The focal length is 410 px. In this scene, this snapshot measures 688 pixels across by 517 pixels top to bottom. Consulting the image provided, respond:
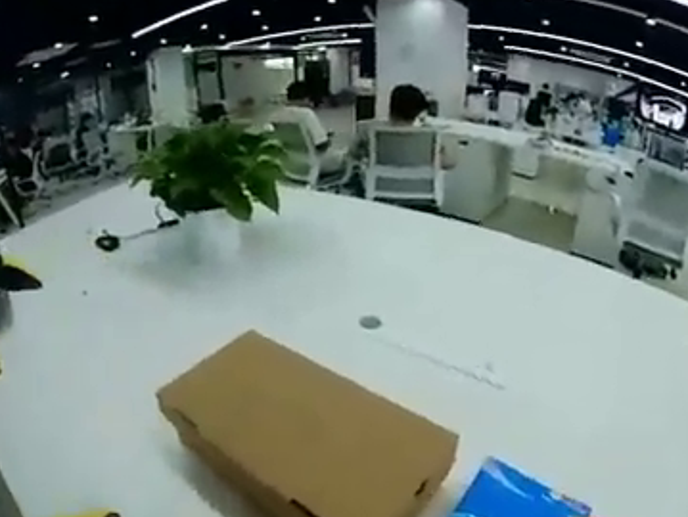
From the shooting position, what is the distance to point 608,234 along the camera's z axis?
97.87 inches

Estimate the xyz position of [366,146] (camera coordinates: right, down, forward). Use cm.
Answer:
(14.6, -70.6, 246.9)

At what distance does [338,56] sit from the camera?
5733mm

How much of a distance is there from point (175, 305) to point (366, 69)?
5826mm

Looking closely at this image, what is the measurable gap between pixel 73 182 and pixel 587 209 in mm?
6255

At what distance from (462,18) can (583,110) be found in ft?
6.739

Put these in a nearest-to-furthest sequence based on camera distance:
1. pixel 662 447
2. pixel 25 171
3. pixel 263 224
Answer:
pixel 662 447, pixel 263 224, pixel 25 171

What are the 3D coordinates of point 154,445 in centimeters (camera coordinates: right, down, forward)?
(-24.4, 23.0, 43.5)

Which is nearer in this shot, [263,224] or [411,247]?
[411,247]

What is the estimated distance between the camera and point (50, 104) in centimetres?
455.8

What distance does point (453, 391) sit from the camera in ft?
1.743

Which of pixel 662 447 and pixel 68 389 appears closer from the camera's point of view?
pixel 662 447

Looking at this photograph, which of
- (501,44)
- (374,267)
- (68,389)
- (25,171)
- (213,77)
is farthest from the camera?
(213,77)

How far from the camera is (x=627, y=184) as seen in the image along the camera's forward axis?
7.630 feet

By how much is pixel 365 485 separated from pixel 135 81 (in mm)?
7020

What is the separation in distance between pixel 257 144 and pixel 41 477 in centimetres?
76.1

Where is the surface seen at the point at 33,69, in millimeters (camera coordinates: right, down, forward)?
(-4408, -3140, 4208)

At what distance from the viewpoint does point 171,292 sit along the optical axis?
79.2cm

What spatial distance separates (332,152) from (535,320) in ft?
7.962

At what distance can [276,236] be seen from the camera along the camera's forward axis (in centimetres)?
104.5

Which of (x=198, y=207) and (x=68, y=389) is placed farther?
(x=198, y=207)

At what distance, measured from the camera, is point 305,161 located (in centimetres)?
287.9

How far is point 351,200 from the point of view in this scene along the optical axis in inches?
52.03
